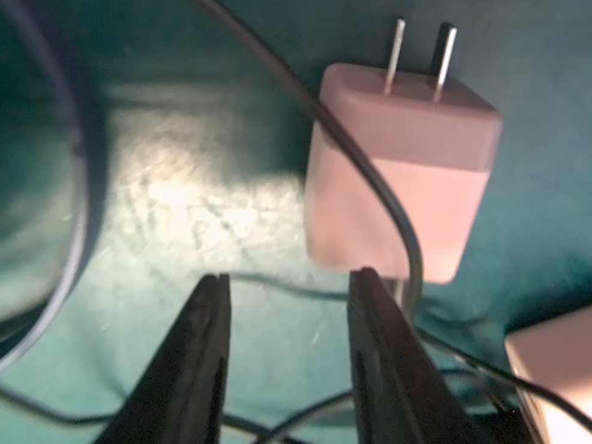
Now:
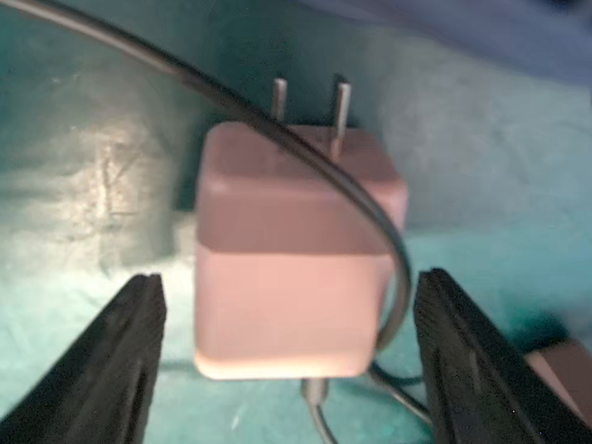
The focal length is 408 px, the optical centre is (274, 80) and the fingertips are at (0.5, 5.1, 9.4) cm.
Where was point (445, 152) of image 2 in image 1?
[530, 106]
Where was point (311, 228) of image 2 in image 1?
[419, 140]
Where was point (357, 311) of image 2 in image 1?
[452, 220]
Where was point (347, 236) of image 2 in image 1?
[451, 151]
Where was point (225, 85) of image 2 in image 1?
[351, 25]
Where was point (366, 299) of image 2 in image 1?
[463, 211]
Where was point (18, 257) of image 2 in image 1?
[157, 162]
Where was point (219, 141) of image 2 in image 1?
[338, 72]
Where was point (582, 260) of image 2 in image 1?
out of view
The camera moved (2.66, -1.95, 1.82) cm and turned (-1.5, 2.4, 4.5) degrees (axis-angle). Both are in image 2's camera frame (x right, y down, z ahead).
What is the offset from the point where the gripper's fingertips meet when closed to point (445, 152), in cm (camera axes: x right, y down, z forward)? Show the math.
Same point in image 1: (530, 106)
Lens distortion: small
Without the rotation = (530, 106) rotated by (1.5, -2.4, -4.5) degrees = (507, 76)
Disparity in y = 76 - 152 = -76 px
Pixels from centre = 76 - 80 = -4 px
Depth = (focal length · move down - pixels from centre · move ahead) / disparity = (408 · (-1.95) - (-4) · 1.82) / (-76) = (-795.6 - (-7.28)) / (-76) = -788.32 / (-76) = 10.4 cm
Right of the camera = (x - centre x) · depth / focal length = (445 - 274) · 10.4 / 408 = 4.4 cm
Down from the camera = (y - centre y) · depth / focal length = (152 - 80) · 10.4 / 408 = 1.8 cm
Offset = (right, down, depth) - fingertips = (4.4, 1.8, 10.4) - (0.5, 5.1, 9.4) = (3.9, -3.3, 1.0) cm
Between the fingers? no
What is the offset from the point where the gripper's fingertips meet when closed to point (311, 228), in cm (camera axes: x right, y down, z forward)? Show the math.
Same point in image 1: (419, 140)
Lens distortion: small
Without the rotation = (419, 140) rotated by (1.5, -2.4, -4.5) degrees = (403, 118)
Disparity in y = 118 - 228 = -110 px
Pixels from centre = 118 - 80 = 38 px
Depth = (focal length · move down - pixels from centre · move ahead) / disparity = (408 · (-1.95) - 38 · 1.82) / (-110) = (-795.6 - 69.16) / (-110) = -864.76 / (-110) = 7.9 cm
Right of the camera ≈ 0.7 cm
Down from the camera ≈ 2.7 cm
Offset = (right, down, depth) - fingertips = (0.7, 2.7, 7.9) - (0.5, 5.1, 9.4) = (0.2, -2.4, -1.5) cm
Between the fingers? no
